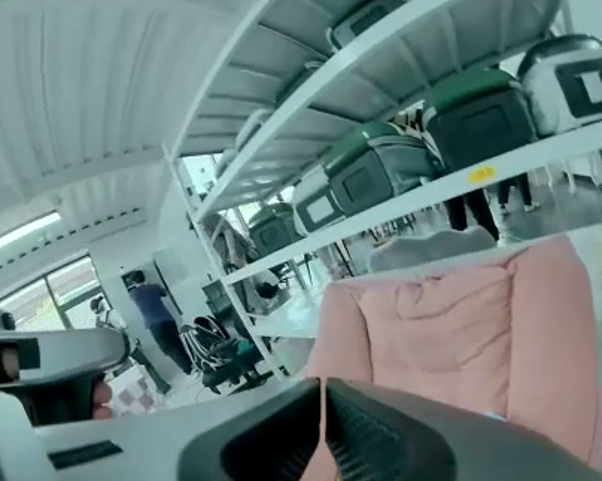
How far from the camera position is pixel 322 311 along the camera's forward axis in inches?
25.14

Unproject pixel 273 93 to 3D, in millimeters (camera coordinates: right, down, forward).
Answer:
(-169, -839, 1196)

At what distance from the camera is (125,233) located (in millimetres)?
3550

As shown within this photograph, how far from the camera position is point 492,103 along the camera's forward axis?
418 mm

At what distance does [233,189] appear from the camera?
1.212 meters

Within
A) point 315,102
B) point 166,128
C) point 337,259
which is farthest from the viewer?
point 337,259

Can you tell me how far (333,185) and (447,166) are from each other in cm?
38.4

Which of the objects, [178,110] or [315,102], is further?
[178,110]

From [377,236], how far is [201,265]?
335.3 cm

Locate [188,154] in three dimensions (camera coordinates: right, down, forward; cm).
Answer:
(-72.6, -56.5, 138.1)

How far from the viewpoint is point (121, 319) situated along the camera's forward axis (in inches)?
117.23

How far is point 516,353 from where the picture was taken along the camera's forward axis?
25.9 cm

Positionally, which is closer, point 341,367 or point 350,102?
point 341,367

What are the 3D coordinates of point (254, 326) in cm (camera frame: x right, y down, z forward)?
(-30.1, 53.0, 132.8)

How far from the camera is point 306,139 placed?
1007 mm

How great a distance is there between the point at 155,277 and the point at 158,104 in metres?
2.707

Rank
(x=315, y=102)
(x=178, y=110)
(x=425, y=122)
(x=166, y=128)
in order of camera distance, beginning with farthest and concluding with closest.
1. (x=166, y=128)
2. (x=178, y=110)
3. (x=315, y=102)
4. (x=425, y=122)

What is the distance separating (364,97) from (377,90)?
0.059 m

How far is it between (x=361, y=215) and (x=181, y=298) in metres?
3.939

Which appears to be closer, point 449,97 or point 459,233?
point 449,97

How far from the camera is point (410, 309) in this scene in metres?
0.455

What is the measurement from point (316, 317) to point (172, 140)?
2547 mm

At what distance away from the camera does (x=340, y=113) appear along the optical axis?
0.881 metres
